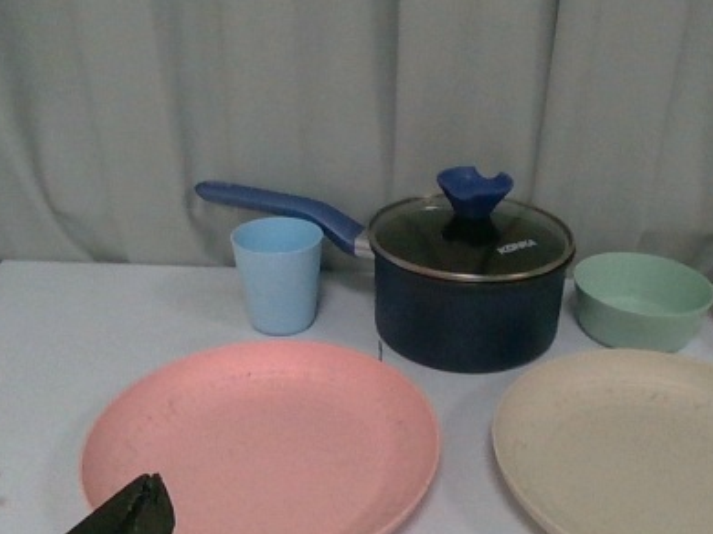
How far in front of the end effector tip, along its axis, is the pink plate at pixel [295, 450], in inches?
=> about 12.3 in
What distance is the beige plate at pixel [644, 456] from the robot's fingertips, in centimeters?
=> about 42.8 cm
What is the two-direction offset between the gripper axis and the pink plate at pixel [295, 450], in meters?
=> left: 0.070 m, down: 0.251 m
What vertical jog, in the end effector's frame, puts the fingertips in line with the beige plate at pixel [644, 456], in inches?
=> down: 9.9 in
